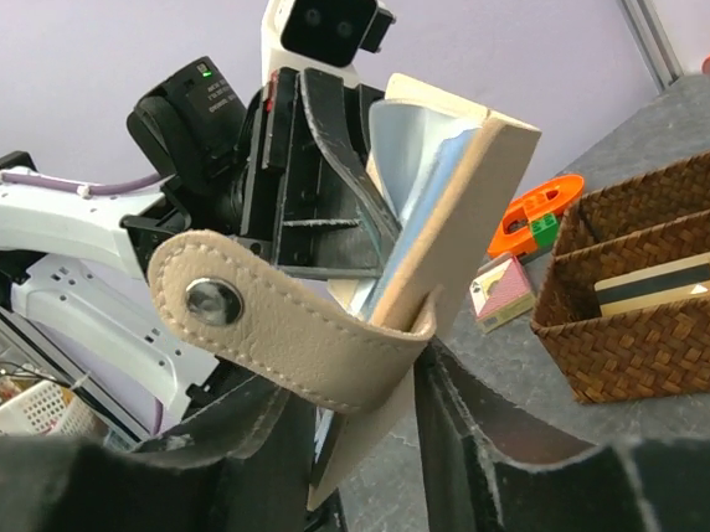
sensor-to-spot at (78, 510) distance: 3.2 centimetres
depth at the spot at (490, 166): 11.0 centimetres
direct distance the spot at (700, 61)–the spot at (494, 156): 87.9 centimetres
